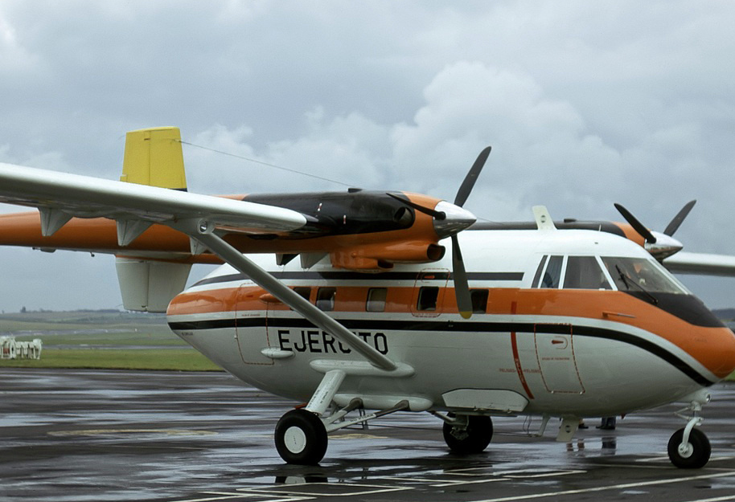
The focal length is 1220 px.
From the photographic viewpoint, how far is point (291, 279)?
795 inches

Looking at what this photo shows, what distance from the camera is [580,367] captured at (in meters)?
17.8

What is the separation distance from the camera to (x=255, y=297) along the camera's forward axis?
20.4 meters

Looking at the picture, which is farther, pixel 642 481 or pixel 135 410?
pixel 135 410

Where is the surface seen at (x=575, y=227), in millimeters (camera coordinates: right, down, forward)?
(3280, -364, 19537)

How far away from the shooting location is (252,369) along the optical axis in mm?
20753

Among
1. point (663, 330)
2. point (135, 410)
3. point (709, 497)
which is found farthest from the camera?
point (135, 410)

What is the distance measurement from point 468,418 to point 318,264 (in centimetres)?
366

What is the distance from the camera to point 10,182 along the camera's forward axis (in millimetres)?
14607

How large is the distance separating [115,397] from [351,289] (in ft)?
60.7

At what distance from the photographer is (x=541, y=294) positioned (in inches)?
712

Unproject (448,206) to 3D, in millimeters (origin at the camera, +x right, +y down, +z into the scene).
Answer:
(1202, -658, 18341)

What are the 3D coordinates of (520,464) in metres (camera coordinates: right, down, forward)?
(2.40, 3.37, 19.23)

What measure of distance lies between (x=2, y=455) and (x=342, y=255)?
257 inches

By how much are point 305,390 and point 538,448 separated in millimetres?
4595

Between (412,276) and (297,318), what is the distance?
2112 mm

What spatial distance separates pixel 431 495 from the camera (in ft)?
49.5

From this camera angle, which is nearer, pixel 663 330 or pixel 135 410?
pixel 663 330

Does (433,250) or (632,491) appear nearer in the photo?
(632,491)

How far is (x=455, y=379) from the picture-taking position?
62.0ft

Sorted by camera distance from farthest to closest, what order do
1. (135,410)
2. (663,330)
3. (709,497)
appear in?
(135,410), (663,330), (709,497)

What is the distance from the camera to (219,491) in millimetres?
15429

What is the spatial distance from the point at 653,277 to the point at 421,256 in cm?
346
